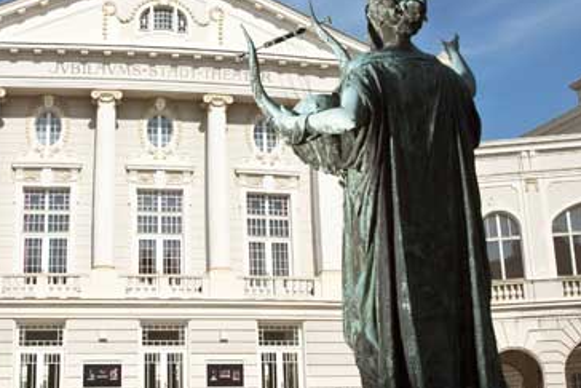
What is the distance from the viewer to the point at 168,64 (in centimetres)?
3647

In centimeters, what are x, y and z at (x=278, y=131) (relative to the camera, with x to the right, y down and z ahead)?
(-7, -34, 513)

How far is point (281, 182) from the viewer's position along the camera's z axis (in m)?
37.7

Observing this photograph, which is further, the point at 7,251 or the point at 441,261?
the point at 7,251

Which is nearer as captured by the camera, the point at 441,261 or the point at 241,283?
the point at 441,261

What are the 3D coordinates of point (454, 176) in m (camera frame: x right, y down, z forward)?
(0.85, -0.09, 4.96)

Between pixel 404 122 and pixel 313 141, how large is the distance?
0.52 metres

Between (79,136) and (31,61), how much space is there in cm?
340

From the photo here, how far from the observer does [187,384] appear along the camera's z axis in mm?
33880

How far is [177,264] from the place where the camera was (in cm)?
3560

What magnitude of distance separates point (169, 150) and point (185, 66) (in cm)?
338

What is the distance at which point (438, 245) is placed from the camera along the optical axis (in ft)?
15.6

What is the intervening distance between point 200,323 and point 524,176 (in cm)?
1392

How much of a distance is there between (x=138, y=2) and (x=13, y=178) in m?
8.49

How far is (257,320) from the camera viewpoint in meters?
35.1

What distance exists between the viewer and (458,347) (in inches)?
184

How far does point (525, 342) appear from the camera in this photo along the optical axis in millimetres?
35981

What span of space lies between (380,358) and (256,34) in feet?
112

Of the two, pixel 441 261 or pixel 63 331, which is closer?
pixel 441 261

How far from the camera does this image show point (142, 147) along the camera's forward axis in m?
36.5

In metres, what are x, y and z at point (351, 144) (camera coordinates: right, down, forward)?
(0.32, -0.26, 4.99)
